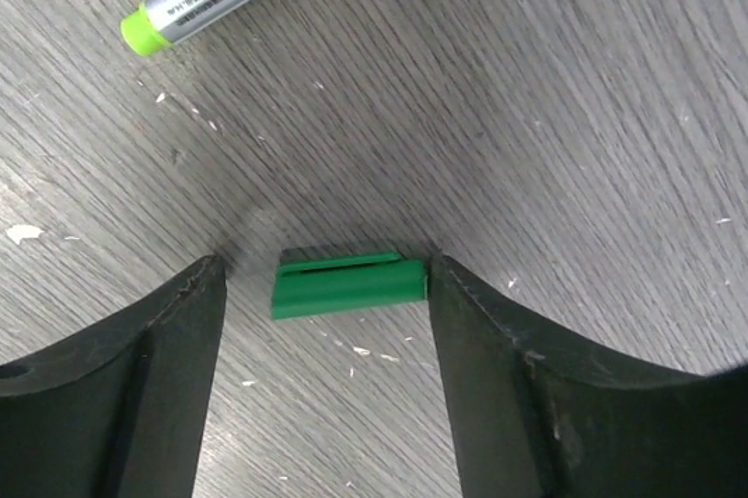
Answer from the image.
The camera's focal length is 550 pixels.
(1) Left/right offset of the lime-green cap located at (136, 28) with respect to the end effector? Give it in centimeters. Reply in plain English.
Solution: Roughly 3.7 cm to the left for the lime-green cap located at (136, 28).
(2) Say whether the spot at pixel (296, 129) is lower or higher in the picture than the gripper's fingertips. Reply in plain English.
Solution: In the picture, the spot at pixel (296, 129) appears higher than the gripper's fingertips.
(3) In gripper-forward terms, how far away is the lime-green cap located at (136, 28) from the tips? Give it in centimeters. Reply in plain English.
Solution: Roughly 1.4 cm ahead of the tips.
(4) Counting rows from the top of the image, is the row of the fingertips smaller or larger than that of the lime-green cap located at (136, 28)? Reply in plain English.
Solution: The row number is larger for the fingertips.
